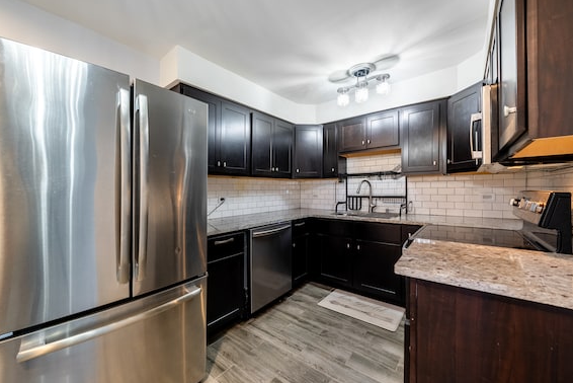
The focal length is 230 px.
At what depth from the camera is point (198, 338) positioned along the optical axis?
4.92ft

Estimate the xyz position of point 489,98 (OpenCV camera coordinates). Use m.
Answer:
(0.98, -0.45, 1.13)

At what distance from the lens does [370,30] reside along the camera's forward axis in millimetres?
1886

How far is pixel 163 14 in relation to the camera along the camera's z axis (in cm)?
173

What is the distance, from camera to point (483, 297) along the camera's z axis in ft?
2.44

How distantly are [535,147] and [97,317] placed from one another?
2.01 meters

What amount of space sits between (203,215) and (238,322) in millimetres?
1290

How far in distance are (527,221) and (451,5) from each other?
151 cm

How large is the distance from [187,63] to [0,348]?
218cm

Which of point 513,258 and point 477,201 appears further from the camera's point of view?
point 477,201

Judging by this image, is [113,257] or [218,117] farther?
[218,117]

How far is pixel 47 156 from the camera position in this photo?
3.26 ft

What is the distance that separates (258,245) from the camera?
2320mm

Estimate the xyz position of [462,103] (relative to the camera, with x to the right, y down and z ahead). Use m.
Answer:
(1.70, -0.84, 2.25)

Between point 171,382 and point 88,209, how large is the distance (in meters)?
1.10

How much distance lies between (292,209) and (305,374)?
2.34m

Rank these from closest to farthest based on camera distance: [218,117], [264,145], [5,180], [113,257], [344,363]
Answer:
[5,180] < [113,257] < [344,363] < [218,117] < [264,145]

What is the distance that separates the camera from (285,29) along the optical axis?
74.6 inches

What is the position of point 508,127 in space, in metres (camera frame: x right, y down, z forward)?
(0.85, -0.24, 0.89)

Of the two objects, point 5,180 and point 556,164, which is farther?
point 556,164

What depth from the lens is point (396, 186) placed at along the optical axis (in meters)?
3.02

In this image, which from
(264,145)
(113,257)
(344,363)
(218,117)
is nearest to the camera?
(113,257)

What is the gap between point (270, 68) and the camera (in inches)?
97.5
